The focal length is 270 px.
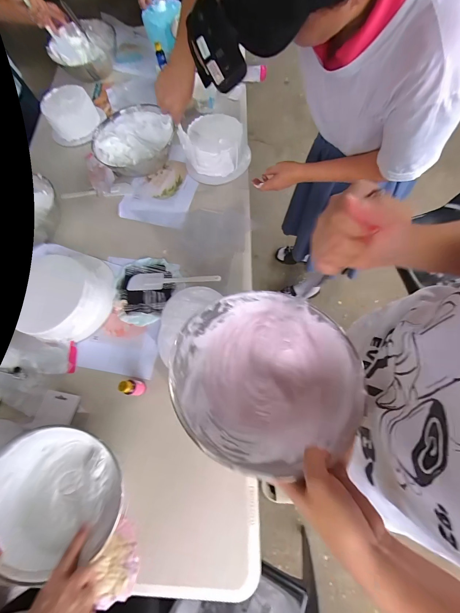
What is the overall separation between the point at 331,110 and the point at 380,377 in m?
0.492

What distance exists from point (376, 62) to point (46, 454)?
2.927 feet

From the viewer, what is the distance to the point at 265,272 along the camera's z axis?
155.4cm

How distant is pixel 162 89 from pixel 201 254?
355 millimetres

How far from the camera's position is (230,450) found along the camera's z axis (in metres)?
0.337

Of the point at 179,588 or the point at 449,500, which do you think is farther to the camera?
the point at 179,588

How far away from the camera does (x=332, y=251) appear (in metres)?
0.258

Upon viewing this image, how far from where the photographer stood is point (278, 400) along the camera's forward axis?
0.391 meters

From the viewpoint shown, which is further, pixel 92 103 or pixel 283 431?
pixel 92 103

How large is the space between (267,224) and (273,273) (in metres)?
0.291

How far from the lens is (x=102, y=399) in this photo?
604 mm

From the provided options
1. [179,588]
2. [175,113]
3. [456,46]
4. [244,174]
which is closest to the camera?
[456,46]

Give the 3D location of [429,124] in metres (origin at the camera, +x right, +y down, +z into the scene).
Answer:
(0.315, -0.288, 0.430)

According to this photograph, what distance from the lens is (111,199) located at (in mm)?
802

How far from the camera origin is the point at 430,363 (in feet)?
0.835

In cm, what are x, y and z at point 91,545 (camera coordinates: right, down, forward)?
(-23.5, 40.8, 46.5)

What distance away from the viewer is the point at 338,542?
236 mm

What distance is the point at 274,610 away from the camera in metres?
0.714

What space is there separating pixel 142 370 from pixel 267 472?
429 mm

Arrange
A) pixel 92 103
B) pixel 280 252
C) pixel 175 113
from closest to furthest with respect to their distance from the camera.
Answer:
pixel 175 113
pixel 92 103
pixel 280 252

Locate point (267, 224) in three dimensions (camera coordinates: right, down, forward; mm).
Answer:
(187, -416, 1379)

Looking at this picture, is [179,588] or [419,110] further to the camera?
[179,588]

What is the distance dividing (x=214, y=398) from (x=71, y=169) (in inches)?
37.18
